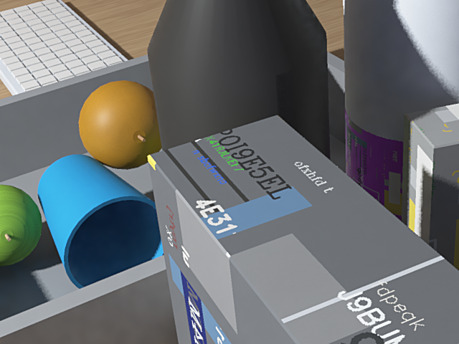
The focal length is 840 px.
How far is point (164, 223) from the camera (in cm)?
36.0
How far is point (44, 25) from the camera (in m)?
1.034
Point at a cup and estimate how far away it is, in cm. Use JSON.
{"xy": [106, 229], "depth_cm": 66.1}
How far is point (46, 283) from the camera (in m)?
0.633
